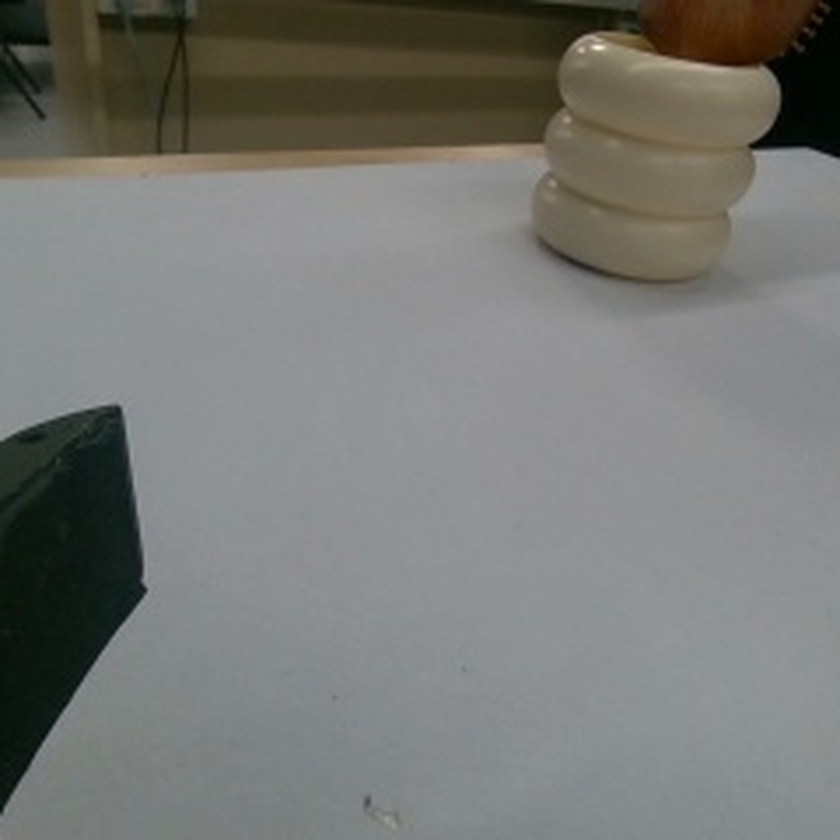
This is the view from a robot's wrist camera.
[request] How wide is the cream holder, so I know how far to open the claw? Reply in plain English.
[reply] For the cream holder, the width is 9.8 cm.
